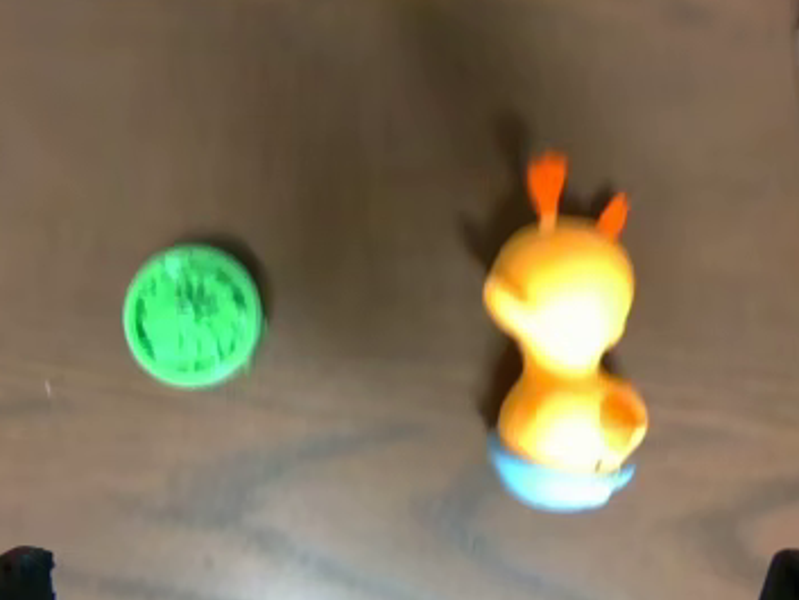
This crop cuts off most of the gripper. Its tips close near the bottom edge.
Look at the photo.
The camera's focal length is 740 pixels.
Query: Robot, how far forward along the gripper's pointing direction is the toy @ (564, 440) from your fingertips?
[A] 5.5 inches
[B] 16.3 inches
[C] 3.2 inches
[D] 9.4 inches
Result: [A]
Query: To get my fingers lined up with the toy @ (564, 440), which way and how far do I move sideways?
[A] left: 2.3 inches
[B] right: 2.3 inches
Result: [B]
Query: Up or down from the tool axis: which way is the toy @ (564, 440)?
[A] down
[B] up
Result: [A]
